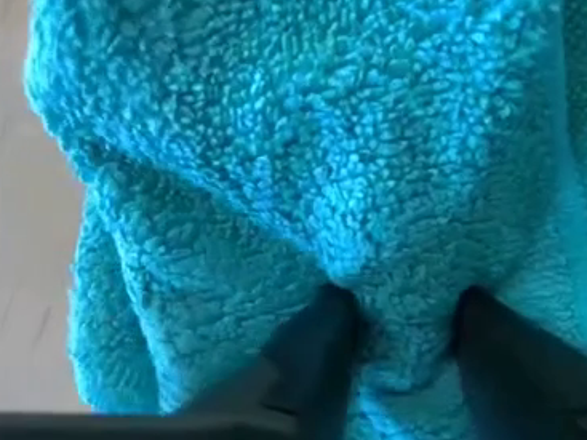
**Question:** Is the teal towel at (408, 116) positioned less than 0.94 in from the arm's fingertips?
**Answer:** nope

